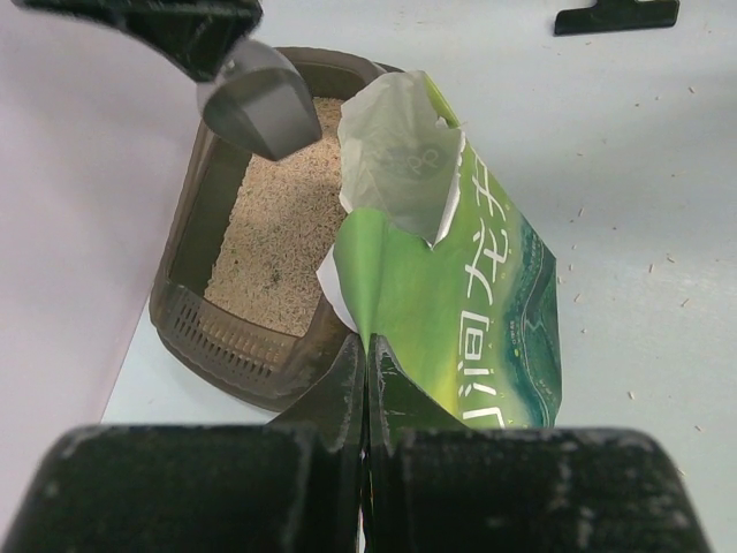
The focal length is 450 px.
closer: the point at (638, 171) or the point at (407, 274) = the point at (407, 274)
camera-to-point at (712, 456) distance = 33.0cm
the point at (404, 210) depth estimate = 19.9cm
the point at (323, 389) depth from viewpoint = 9.5cm
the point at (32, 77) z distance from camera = 45.1cm
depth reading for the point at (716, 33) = 38.0cm
